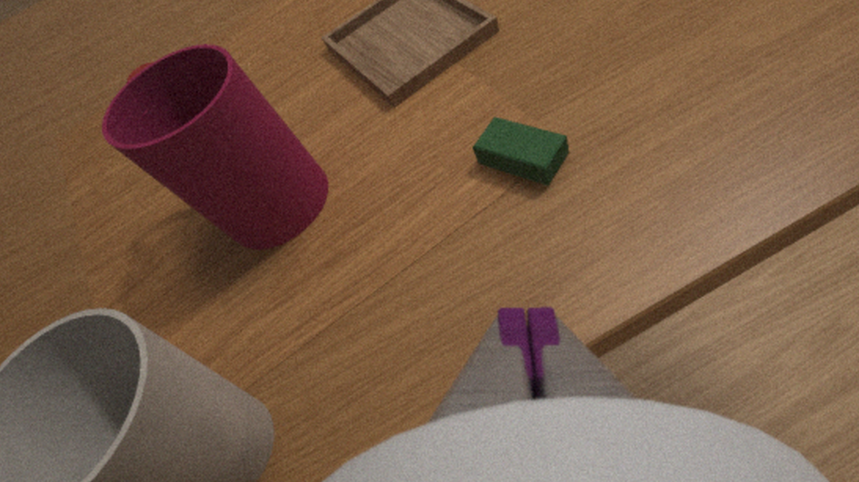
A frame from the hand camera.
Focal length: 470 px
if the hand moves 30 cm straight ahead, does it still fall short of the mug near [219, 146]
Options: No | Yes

No

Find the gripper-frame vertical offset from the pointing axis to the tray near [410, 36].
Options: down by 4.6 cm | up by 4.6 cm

up by 4.6 cm

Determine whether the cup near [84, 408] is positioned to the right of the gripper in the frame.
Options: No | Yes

No

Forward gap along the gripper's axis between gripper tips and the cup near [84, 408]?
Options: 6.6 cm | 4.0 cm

6.6 cm

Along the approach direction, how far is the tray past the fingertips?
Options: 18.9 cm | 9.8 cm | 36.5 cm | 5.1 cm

36.5 cm

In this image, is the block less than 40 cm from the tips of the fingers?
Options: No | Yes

Yes

